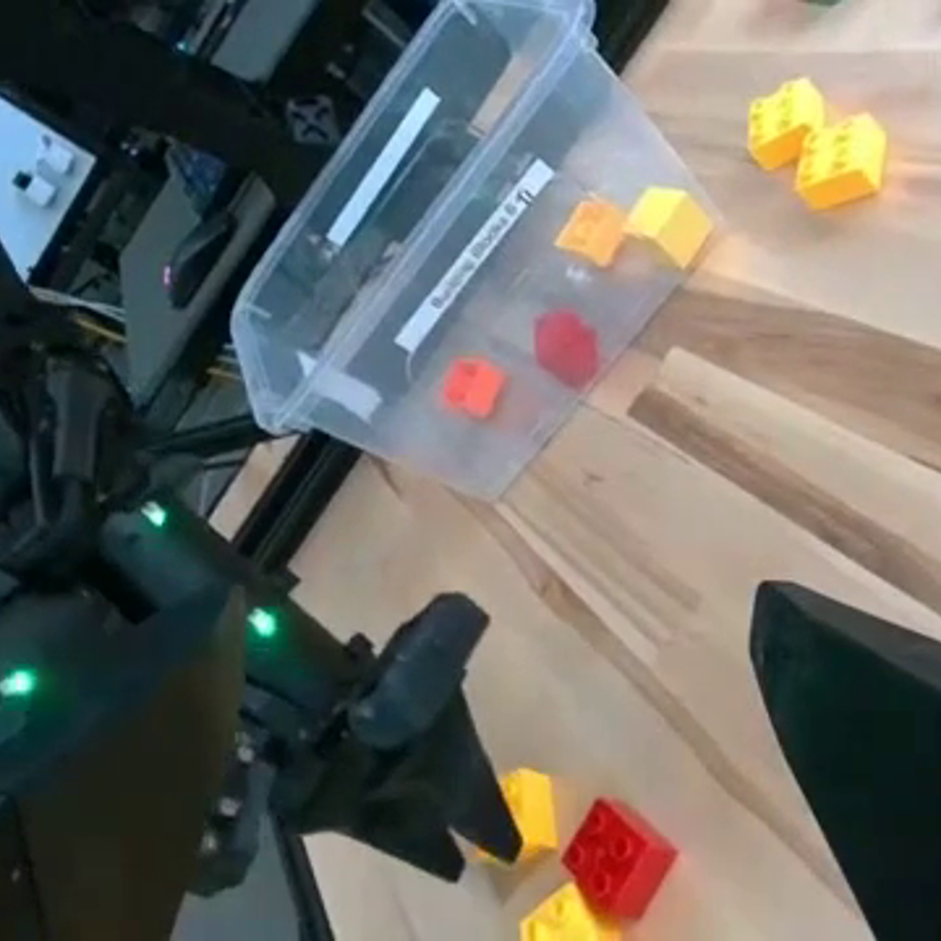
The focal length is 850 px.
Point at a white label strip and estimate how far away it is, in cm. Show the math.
Location: (537, 173)
Edge pixels: (401, 347), (546, 164)
Size in pixels = √((546 - 401)² + (347 - 164)²) = 233 px
Real size ≈ 11.0 cm
Depth = focal length · real size / size in pixels = 850 · 11.0 / 233 = 40.1 cm
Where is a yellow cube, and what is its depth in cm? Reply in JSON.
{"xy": [840, 171], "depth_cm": 38.5}
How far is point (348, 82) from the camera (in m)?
0.965
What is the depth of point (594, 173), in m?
0.407
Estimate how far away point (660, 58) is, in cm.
57.9
